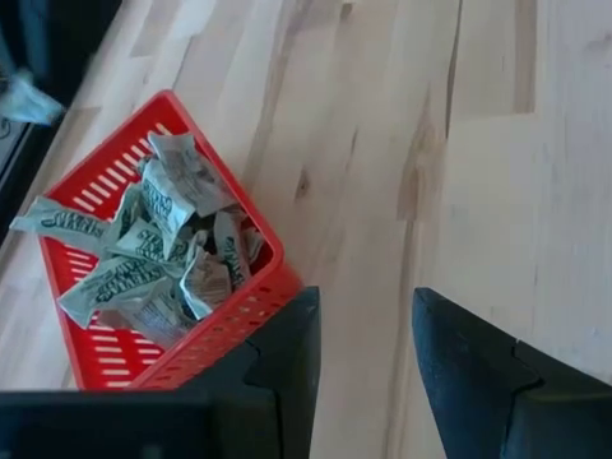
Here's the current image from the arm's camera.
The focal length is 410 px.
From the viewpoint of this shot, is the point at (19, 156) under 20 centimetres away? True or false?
False
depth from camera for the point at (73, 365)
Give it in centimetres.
The estimated depth of the point at (73, 365) from the camera is 19.4 centimetres.
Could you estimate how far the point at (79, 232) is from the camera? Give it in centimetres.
The range from the camera to the point at (79, 232) is 24.9 centimetres.
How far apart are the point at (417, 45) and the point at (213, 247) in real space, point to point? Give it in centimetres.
The Euclidean distance from the point at (417, 45) to the point at (213, 247) measures 17.9 centimetres.
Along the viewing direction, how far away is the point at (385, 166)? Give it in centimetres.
The scene depth at the point at (385, 166) is 23.4 centimetres.
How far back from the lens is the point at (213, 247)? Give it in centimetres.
By my estimate, the point at (213, 247) is 23.0 centimetres from the camera.
